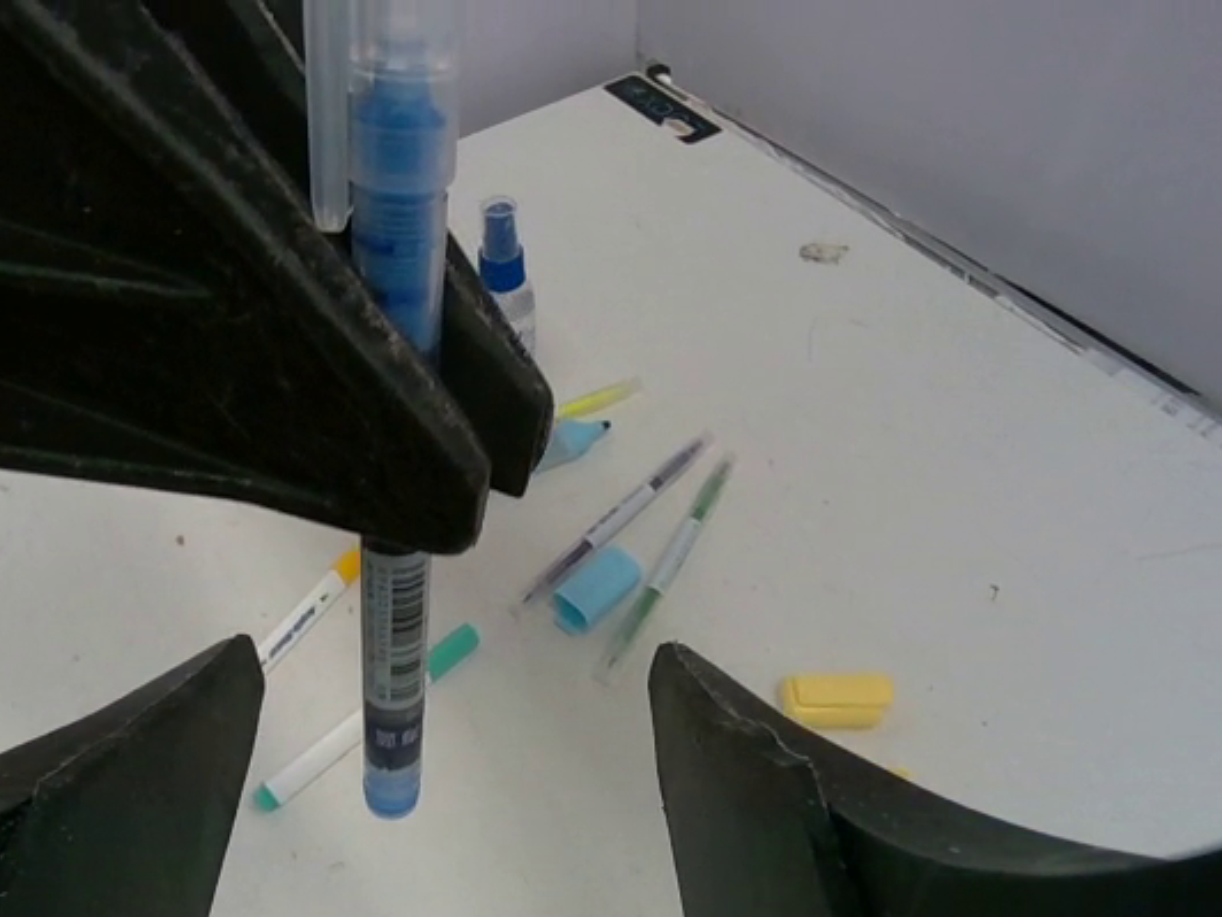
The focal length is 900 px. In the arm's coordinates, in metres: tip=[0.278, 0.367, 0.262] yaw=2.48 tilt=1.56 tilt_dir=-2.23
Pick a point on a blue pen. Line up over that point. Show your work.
Blue pen: at (405, 40)
Spot straight below the gripper: (452, 664)
Offset right in the image ~ 0.004 m
Offset up in the image ~ 0.006 m
Image right, in the arm's axes = (cos(yaw), sin(yaw)) = (cos(2.48), sin(2.48)) = (-0.789, 0.614)
Image up, in the arm's axes = (-sin(yaw), cos(yaw)) = (-0.614, -0.789)
Move = offset right * image right + offset up * image up = 0.004 * (-0.789, 0.614) + 0.006 * (-0.614, -0.789) = (-0.007, -0.002) m
Target = tip + move = (0.278, 0.367) + (-0.007, -0.002) = (0.271, 0.365) m
Length of the move = sqrt((-0.007)**2 + (-0.002)**2) = 0.007 m
Lined up to begin with (within 0.02 m)? 0.007 < 0.02, so yes
